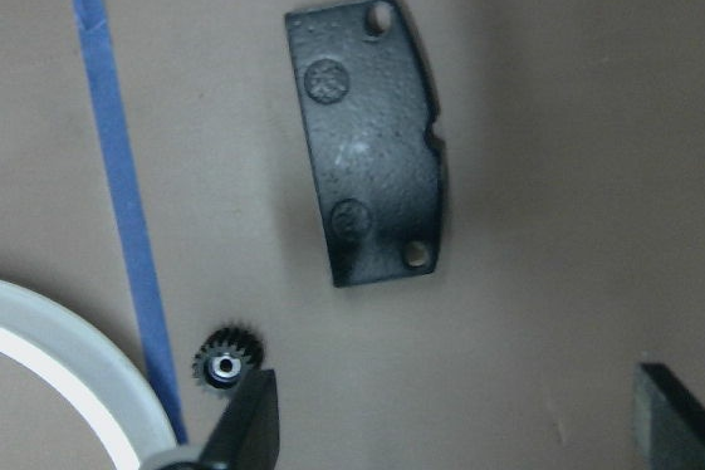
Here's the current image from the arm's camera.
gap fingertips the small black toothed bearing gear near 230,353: 8.3 cm
